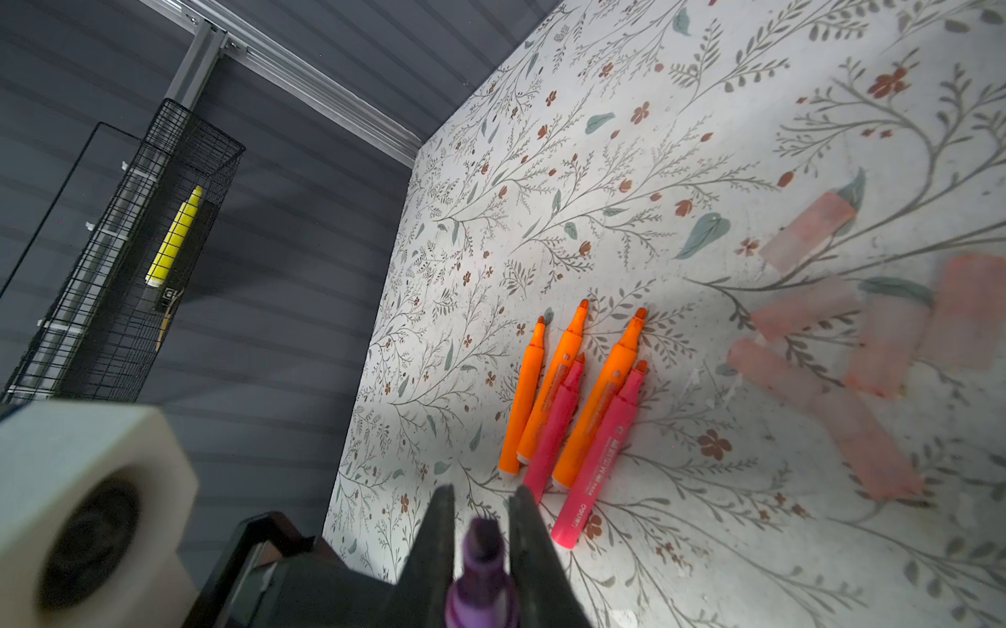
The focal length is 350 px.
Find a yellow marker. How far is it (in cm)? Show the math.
Pixel: (159, 271)
Edge pixels: (151, 287), (200, 186)
Apparent span = √((200 - 151)² + (287 - 186)²) = 112 px
Real span ≈ 12.5 cm
Depth = focal length × real span / apparent span = 350 × 12.5 / 112 = 39.1 cm
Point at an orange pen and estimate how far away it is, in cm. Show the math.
Pixel: (620, 362)
Edge pixels: (559, 484), (645, 309)
Apparent span = √((645 - 559)² + (484 - 309)²) = 195 px
Real span ≈ 11.9 cm
Depth = focal length × real span / apparent span = 350 × 11.9 / 195 = 21.4 cm
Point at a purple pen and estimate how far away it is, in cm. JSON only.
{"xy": [483, 592], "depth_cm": 7.2}
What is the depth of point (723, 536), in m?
0.166
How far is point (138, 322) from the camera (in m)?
0.492
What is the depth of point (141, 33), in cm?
53.1
